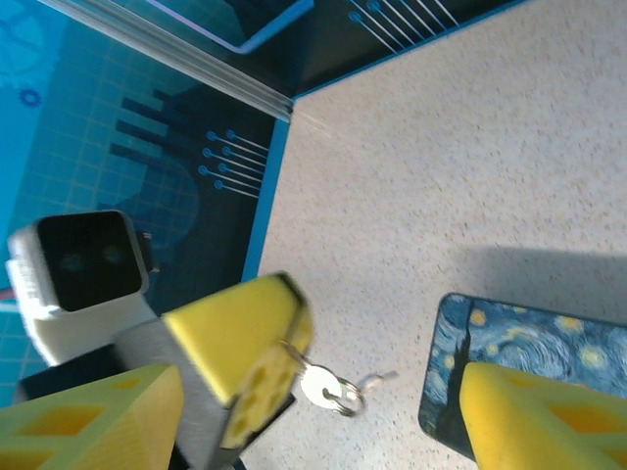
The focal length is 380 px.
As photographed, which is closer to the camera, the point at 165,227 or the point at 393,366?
the point at 393,366

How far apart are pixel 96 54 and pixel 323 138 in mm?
412

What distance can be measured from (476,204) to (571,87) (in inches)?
5.69

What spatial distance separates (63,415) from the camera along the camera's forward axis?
0.072 meters

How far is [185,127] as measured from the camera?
2.447 ft

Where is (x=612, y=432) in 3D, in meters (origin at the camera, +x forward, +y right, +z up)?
(0.062, 0.049, -0.032)

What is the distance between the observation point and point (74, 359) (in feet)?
0.465

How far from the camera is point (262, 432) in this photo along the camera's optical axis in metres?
0.169

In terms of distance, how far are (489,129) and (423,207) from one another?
117mm

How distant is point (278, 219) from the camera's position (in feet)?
2.459

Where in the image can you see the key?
(319,384)

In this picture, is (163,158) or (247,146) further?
(247,146)

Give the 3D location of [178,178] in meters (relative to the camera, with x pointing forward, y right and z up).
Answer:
(0.742, -0.264, 0.117)

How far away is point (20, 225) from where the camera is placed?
0.591 metres

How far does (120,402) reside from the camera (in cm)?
7.1

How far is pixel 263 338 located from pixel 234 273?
2.371 ft

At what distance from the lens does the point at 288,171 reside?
765mm

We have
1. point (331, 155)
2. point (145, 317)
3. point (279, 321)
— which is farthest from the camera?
point (331, 155)
